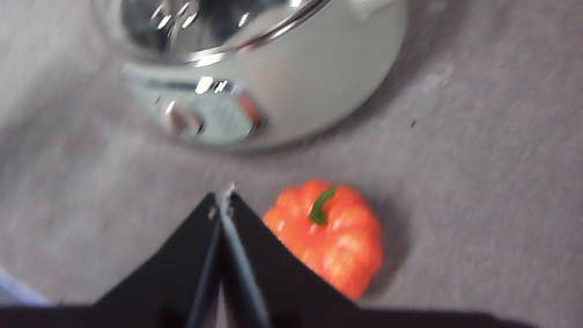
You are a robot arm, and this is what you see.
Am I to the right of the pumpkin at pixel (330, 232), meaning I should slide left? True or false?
False
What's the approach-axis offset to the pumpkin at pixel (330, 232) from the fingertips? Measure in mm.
166 mm
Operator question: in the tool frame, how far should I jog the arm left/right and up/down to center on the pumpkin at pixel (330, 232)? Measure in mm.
70 mm right, 124 mm down
